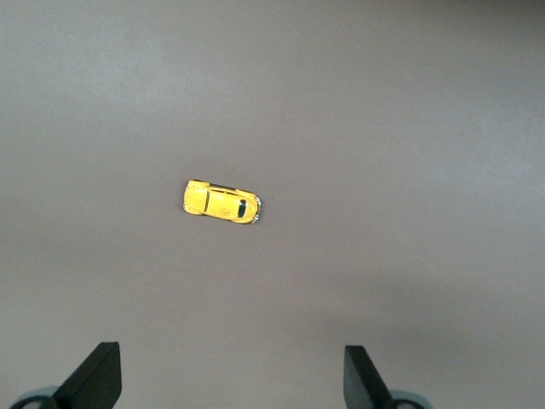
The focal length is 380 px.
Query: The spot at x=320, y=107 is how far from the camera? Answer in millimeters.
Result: about 546 mm
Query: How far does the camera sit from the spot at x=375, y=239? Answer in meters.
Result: about 0.565 m
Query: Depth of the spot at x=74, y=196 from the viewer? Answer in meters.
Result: about 0.561 m
